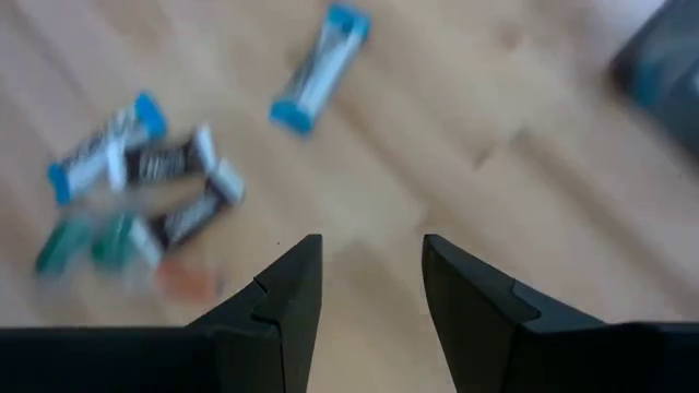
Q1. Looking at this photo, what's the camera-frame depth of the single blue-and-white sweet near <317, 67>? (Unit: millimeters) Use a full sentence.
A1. The single blue-and-white sweet near <317, 67> lies at roughly 248 millimeters from the camera.

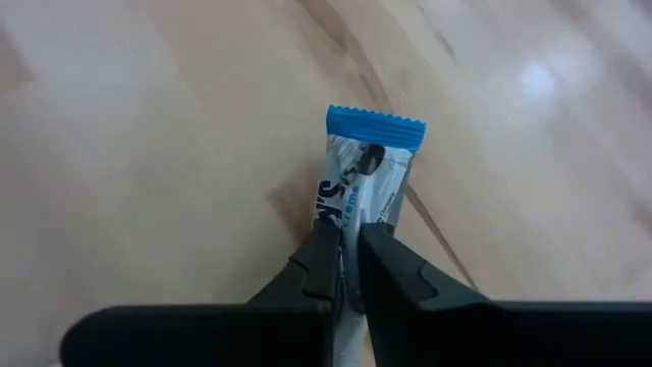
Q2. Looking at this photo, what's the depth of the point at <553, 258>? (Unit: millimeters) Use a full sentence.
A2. The point at <553, 258> lies at roughly 130 millimeters from the camera.

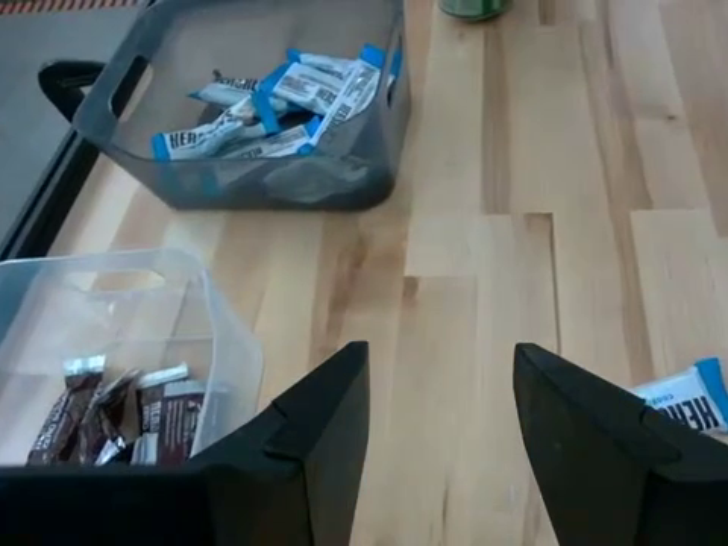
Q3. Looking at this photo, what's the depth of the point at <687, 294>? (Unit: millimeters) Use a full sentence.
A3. The point at <687, 294> lies at roughly 244 millimeters from the camera.

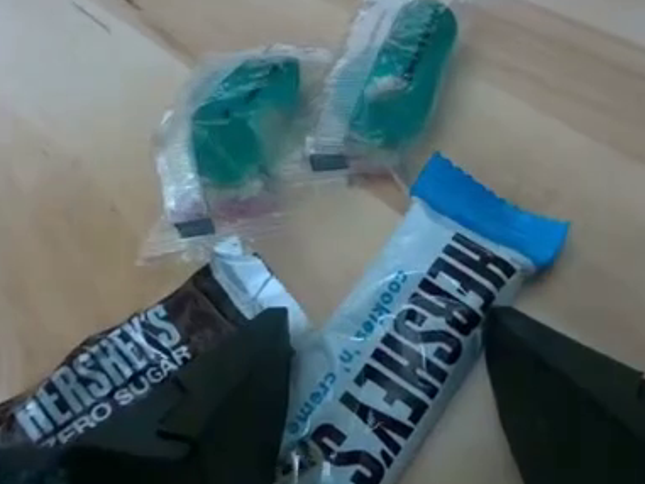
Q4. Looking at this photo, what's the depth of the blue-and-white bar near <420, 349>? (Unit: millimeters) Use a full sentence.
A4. The blue-and-white bar near <420, 349> lies at roughly 101 millimeters from the camera.

